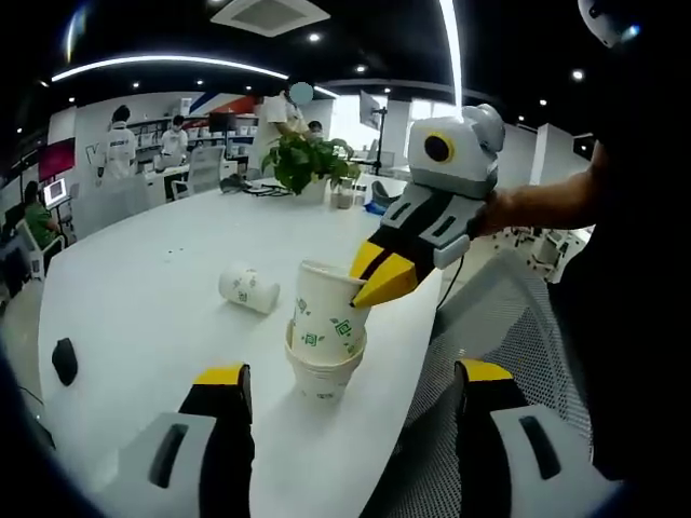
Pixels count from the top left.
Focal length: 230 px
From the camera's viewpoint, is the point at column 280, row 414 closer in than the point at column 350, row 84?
Yes
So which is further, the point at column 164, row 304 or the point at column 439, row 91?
The point at column 439, row 91
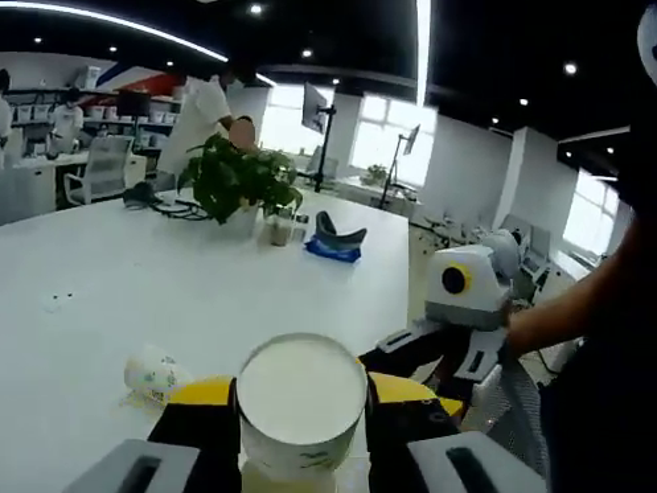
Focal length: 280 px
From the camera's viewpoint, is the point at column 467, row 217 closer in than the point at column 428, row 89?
No
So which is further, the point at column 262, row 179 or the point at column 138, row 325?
The point at column 262, row 179
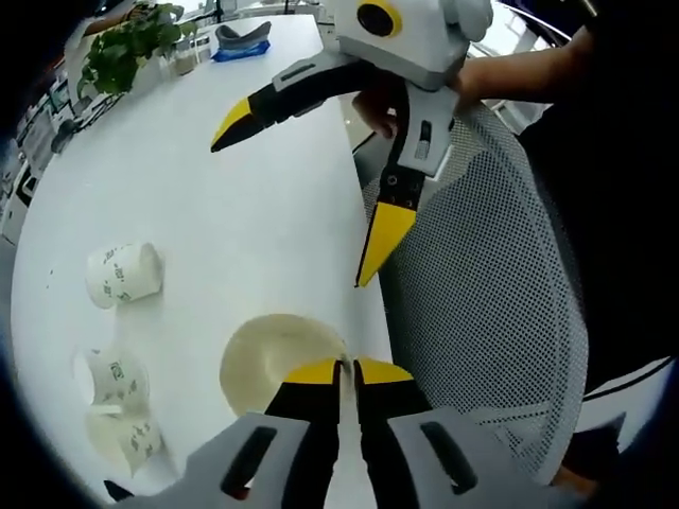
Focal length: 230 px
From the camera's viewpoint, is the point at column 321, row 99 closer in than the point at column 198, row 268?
Yes
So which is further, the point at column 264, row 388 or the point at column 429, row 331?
The point at column 429, row 331
